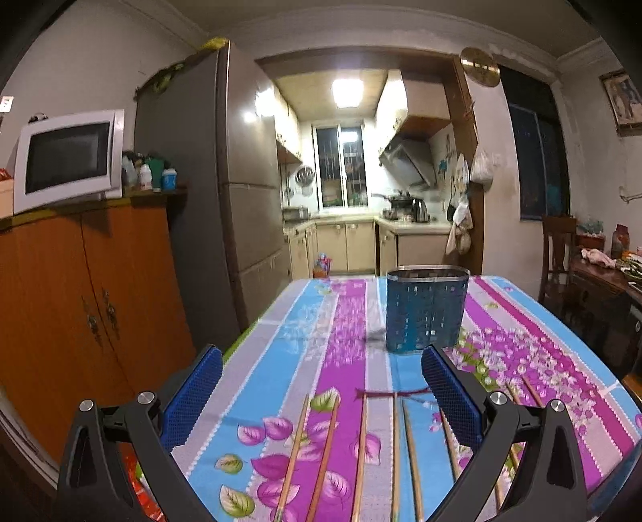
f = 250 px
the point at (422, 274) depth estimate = 17.4 inches.
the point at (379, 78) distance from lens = 75.9 inches.
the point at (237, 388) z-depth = 14.1 inches.
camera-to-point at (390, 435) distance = 9.9 inches.
